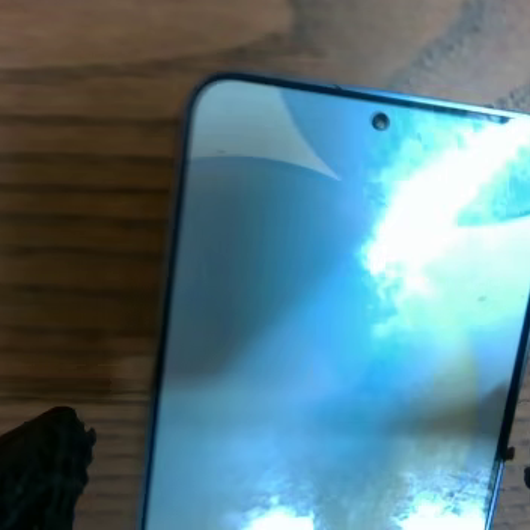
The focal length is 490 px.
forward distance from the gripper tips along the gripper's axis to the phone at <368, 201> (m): 0.021
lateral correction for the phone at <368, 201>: right
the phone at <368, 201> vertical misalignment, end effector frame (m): 0.040 up
